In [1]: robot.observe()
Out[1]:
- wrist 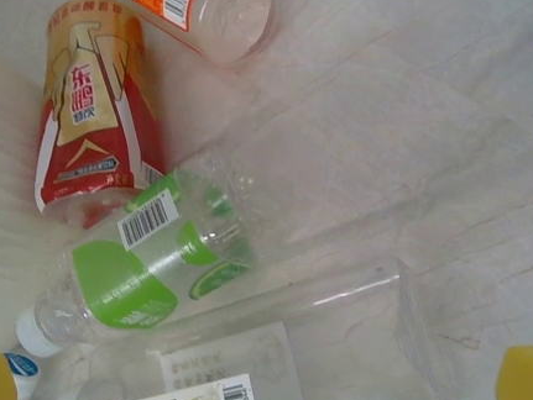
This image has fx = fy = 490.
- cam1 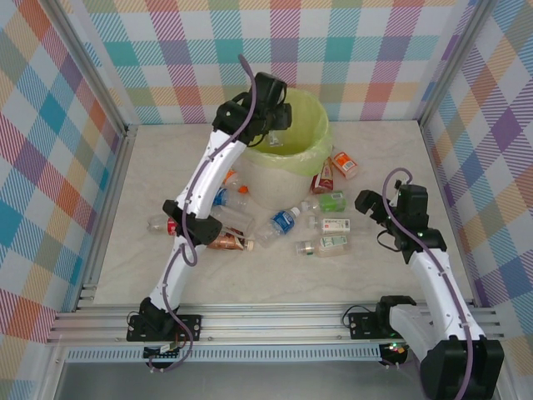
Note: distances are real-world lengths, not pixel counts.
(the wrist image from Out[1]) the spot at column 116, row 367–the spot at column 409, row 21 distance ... 261 millimetres
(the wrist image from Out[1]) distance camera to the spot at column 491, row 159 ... 232 millimetres
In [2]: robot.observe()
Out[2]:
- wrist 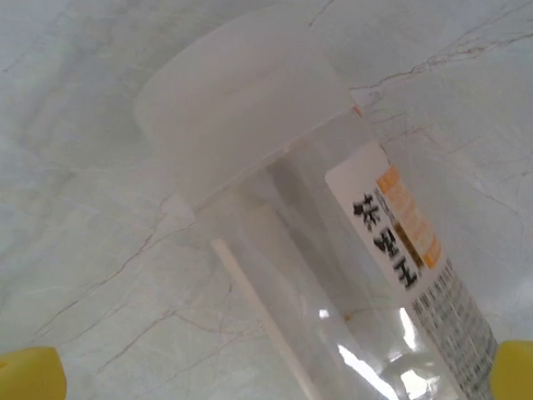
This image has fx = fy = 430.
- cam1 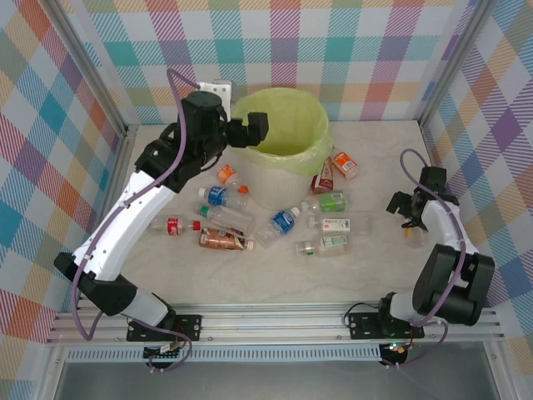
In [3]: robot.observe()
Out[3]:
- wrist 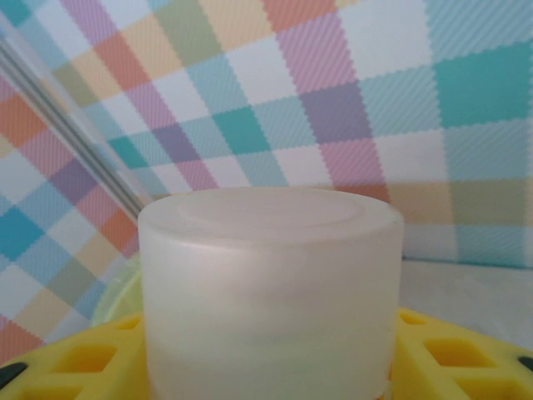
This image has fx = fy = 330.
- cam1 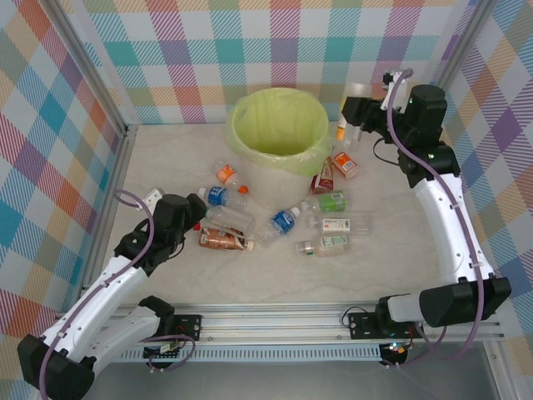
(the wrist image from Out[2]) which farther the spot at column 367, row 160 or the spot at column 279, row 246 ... the spot at column 279, row 246
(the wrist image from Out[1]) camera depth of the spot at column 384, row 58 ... 268 millimetres
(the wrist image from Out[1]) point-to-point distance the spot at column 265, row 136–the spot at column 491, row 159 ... 122 millimetres
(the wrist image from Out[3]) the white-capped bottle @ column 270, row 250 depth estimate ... 53 millimetres
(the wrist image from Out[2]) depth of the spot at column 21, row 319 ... 165 millimetres
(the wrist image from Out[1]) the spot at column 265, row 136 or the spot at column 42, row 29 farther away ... the spot at column 42, row 29
